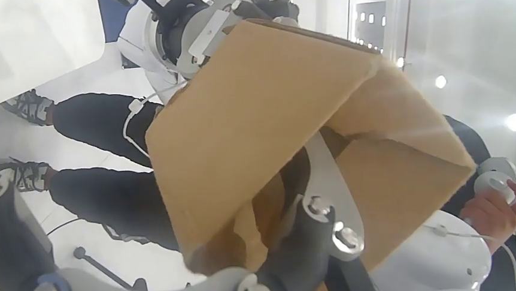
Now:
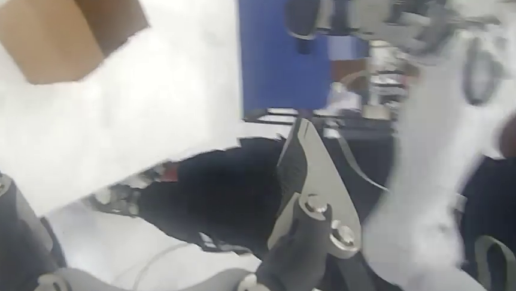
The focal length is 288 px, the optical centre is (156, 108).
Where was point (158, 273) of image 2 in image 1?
[60, 230]
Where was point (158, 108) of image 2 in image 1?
out of view
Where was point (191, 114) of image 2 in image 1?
[41, 40]
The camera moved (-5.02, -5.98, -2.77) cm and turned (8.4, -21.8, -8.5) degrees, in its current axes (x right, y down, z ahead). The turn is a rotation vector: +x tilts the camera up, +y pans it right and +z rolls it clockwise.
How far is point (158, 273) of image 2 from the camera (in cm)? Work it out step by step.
In image 1: (60, 230)
Lens distortion: small
Without the rotation = (60, 230) rotated by (-8.4, 21.8, 8.5) degrees = (150, 266)
Parallax in x = 150 − 158 = -8 px, too small to triangulate
Depth by eye ≈ 150.9 cm
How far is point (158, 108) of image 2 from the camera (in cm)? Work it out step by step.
In image 1: out of view, so can't triangulate
Depth by eye ≈ 44.7 cm
